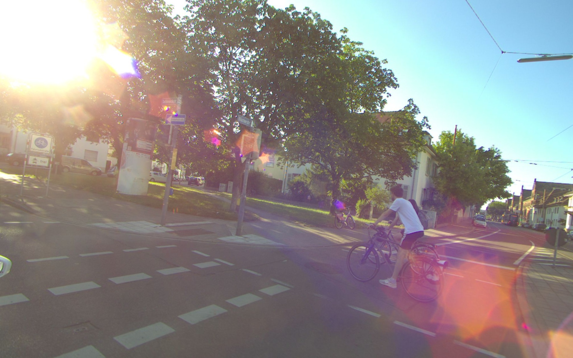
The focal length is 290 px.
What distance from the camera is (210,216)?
1169cm

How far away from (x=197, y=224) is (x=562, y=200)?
96.8 m

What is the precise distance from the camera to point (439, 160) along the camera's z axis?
3328 cm

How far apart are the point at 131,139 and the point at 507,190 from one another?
43460 millimetres

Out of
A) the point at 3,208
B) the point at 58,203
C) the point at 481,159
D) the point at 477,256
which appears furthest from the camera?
the point at 481,159

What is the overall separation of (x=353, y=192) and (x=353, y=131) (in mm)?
16296

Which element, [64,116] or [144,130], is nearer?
[144,130]

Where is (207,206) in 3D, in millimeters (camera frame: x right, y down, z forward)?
(-4397, 1011, 16079)

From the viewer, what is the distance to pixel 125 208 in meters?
11.3

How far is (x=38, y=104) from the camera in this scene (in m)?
16.5

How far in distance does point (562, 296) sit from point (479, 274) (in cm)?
191

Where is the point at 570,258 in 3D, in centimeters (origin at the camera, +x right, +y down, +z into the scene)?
(1470, 359, 1532)

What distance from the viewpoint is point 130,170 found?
14.1 metres

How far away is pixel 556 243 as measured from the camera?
32.8 feet

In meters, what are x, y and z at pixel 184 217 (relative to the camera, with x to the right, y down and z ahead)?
(-3.86, 1.09, 11.05)

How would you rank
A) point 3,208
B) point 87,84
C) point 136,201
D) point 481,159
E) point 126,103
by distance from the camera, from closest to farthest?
point 3,208 → point 136,201 → point 87,84 → point 126,103 → point 481,159

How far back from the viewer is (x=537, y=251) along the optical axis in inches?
672

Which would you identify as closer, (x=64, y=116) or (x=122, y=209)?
(x=122, y=209)

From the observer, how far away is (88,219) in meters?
8.52

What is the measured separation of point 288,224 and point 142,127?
8.33m

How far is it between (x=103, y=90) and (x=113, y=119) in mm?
4980

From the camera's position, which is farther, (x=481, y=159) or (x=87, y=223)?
(x=481, y=159)

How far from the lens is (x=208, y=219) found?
1119 centimetres
